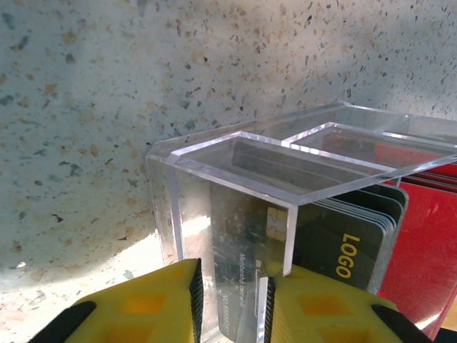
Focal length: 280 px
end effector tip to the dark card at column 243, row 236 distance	0.02 m
